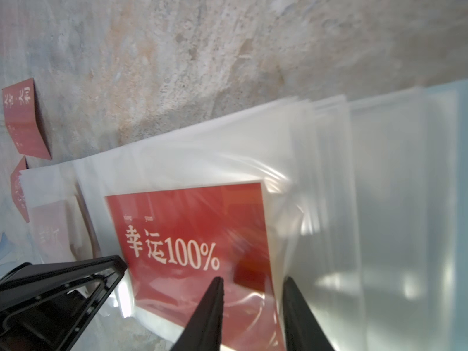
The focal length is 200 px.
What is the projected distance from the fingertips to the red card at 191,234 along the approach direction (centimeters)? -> approximately 3 cm
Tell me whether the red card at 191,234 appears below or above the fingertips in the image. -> above
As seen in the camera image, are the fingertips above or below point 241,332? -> above
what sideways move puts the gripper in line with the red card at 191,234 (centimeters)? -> 4 cm left
